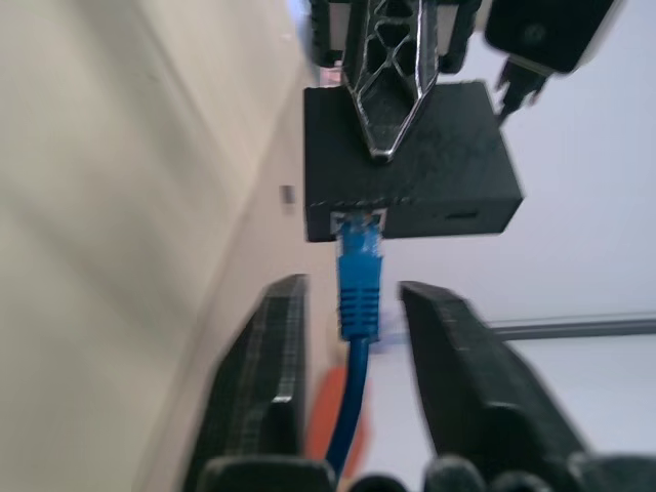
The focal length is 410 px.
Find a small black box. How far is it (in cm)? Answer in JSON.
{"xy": [449, 183], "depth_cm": 11.0}
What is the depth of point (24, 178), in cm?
18.3
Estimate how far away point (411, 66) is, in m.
0.115
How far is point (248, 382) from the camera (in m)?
0.064
